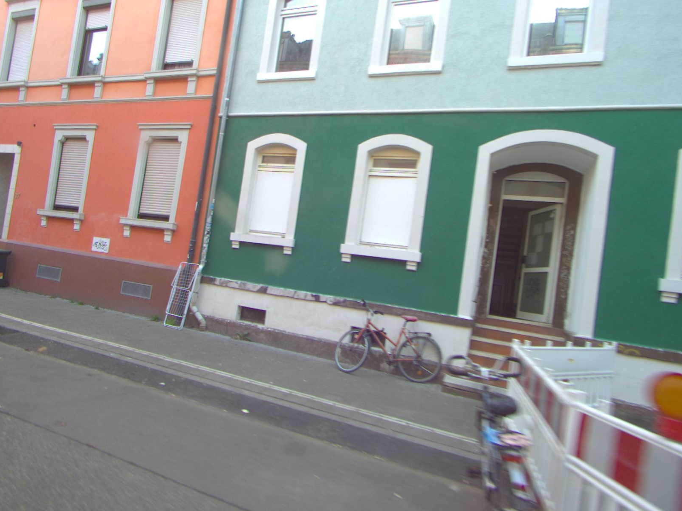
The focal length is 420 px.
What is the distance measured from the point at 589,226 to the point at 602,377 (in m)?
2.22

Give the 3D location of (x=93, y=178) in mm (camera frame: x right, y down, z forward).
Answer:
(-5917, -1760, 9856)

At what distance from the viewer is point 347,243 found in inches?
296

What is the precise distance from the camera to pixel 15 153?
1092 centimetres

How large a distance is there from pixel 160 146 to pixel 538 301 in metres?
8.80

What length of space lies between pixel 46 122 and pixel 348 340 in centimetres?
962

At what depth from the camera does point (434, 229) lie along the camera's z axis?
23.0ft

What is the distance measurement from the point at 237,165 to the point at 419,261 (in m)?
4.12

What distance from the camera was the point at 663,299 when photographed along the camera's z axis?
5.85m

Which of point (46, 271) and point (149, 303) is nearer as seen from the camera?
point (149, 303)

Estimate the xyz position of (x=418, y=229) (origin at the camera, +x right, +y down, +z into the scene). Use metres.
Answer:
(1.29, -0.42, 7.12)

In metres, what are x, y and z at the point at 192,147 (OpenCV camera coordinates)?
(-3.18, -2.22, 8.94)

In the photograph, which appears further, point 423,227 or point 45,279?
point 45,279

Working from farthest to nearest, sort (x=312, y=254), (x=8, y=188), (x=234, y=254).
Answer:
1. (x=8, y=188)
2. (x=234, y=254)
3. (x=312, y=254)

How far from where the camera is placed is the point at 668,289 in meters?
5.82

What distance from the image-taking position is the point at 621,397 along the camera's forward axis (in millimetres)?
5911

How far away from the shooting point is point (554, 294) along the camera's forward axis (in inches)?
290

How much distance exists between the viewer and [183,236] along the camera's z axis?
8778 mm

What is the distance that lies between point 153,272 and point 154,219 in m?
1.24

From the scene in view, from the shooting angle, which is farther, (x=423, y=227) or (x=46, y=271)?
(x=46, y=271)

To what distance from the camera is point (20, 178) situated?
1080cm

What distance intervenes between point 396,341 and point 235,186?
4.32m

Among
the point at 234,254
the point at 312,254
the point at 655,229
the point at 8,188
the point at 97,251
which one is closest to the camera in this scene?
the point at 655,229
